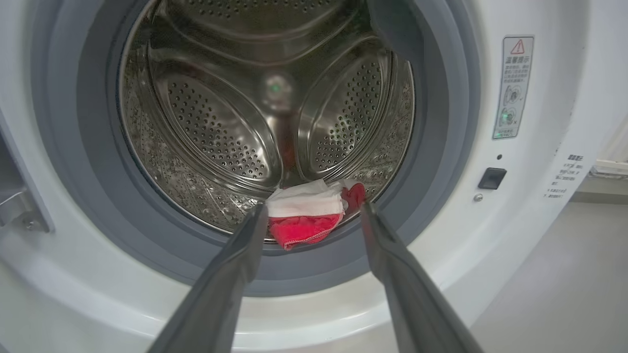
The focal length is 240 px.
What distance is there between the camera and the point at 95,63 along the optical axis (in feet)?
0.483

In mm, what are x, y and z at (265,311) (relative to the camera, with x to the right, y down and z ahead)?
(-56, 166, 278)

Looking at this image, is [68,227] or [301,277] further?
[301,277]

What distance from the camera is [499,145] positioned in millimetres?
202

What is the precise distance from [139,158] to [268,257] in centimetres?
17.8

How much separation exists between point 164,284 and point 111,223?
0.279ft

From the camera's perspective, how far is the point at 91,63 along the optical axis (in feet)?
0.475

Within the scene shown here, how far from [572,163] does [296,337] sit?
34.2 cm

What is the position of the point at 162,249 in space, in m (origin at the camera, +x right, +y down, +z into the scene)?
(-0.142, 0.075, 0.221)

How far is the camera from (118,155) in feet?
0.670

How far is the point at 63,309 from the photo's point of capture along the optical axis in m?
0.213

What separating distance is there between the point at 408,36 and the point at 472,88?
2.44 inches

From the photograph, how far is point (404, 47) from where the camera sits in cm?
19.1

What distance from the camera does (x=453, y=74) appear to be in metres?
0.164

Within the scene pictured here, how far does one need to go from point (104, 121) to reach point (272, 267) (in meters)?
0.214

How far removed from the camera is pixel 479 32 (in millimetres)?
154

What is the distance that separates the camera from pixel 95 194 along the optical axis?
0.590ft

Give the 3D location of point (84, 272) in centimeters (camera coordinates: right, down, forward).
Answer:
(-21.6, 9.7, 21.4)

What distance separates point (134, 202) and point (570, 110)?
37.5 cm

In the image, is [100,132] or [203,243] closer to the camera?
[100,132]
